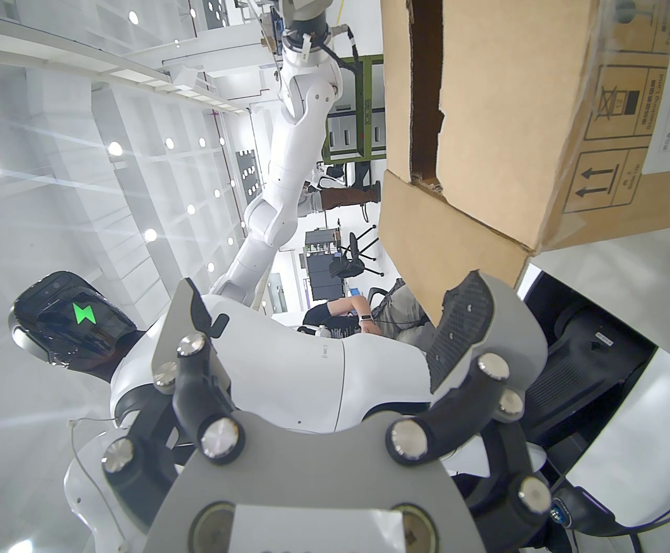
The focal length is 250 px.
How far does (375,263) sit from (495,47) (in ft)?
12.27

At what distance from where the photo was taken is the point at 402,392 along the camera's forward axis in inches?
19.24

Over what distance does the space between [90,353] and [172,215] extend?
557.4 centimetres

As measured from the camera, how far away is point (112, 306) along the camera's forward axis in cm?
54.2

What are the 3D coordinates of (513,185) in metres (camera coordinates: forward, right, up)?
(0.152, 0.115, 0.051)

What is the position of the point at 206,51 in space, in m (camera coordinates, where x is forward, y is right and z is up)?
(4.871, -2.580, 4.434)

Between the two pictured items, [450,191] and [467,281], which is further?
[450,191]

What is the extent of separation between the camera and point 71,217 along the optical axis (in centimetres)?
355.2

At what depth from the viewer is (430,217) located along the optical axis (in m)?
0.27

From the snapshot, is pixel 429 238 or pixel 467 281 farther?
pixel 429 238

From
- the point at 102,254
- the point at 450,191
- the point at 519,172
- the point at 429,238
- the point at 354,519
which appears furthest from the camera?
the point at 102,254

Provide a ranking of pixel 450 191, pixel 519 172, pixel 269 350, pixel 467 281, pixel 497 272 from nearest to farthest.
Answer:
1. pixel 467 281
2. pixel 519 172
3. pixel 497 272
4. pixel 450 191
5. pixel 269 350

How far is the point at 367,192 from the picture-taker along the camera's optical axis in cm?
323.9

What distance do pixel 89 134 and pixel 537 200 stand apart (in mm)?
5793

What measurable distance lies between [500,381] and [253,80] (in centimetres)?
781.7

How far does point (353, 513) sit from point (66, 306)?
67.9 cm

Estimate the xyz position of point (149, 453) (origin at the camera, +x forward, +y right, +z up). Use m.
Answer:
(0.061, -0.048, -0.050)

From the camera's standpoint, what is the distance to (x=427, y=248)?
0.28m

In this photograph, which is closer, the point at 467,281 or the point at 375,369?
the point at 467,281

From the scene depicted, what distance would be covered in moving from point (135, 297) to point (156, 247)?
102.9cm

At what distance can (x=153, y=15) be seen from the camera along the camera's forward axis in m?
4.34

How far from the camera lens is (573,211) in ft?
0.43

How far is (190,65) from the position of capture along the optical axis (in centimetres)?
498.4
